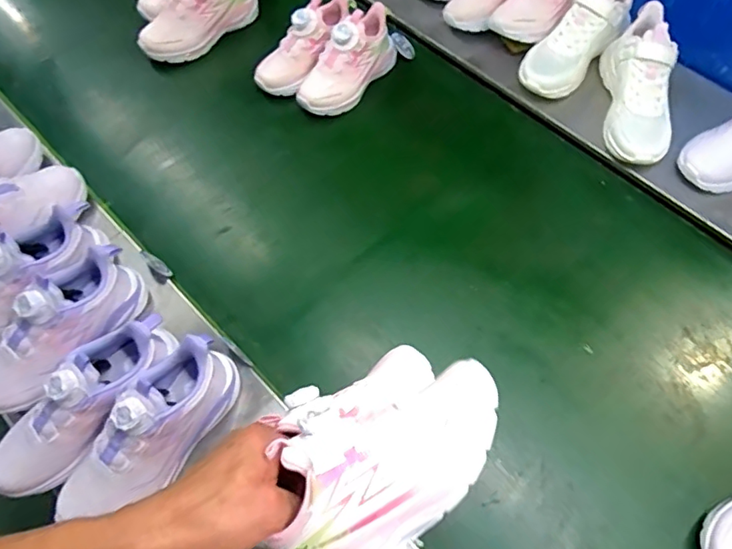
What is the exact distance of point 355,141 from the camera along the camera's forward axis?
0.844m

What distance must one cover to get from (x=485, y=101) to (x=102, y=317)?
62.6 cm

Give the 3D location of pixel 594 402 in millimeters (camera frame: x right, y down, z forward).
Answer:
(276, 155, 632)

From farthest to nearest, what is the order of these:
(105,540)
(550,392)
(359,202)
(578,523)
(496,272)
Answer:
(359,202), (496,272), (550,392), (578,523), (105,540)

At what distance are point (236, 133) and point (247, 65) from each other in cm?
13.7

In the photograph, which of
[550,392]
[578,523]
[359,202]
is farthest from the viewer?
[359,202]

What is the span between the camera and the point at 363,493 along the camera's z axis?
1.108 feet

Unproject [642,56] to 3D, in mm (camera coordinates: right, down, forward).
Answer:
(377, -298, 698)

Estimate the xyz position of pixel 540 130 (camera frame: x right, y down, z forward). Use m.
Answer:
(0.269, -0.222, 0.798)

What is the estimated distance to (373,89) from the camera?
0.866m

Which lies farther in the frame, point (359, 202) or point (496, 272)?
point (359, 202)

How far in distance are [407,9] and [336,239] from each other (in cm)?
45.9

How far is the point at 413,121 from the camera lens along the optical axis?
2.771 feet

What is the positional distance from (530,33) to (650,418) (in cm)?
57.3

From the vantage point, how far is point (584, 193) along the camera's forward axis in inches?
29.63

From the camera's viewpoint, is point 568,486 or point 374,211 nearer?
point 568,486

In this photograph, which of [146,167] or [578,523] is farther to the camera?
[146,167]

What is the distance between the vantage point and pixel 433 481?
1.095 ft

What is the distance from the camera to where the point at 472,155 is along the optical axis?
0.797 m

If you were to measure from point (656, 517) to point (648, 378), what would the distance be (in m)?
0.155

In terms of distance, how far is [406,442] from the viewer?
0.346 metres

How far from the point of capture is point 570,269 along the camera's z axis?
0.698 meters

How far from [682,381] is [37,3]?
1.285 m
